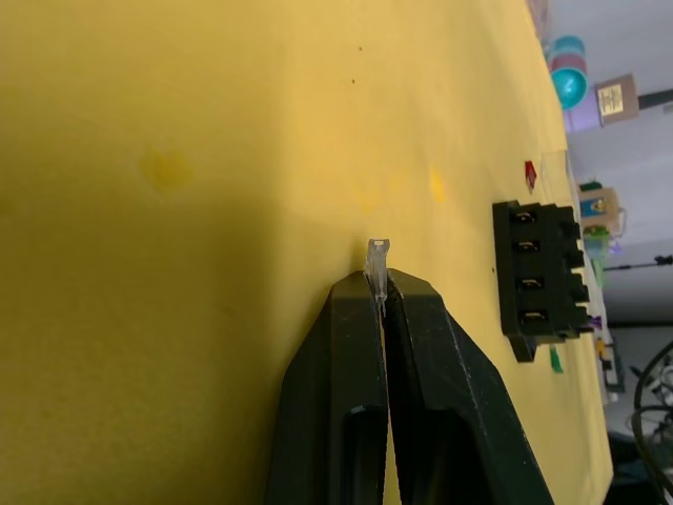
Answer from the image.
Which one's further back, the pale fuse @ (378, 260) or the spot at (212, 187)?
pale fuse @ (378, 260)

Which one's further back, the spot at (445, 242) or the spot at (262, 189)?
spot at (445, 242)

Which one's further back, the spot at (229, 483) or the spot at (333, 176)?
spot at (333, 176)

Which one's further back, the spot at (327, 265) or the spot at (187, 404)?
spot at (327, 265)

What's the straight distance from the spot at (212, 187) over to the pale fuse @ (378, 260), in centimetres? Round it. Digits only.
4

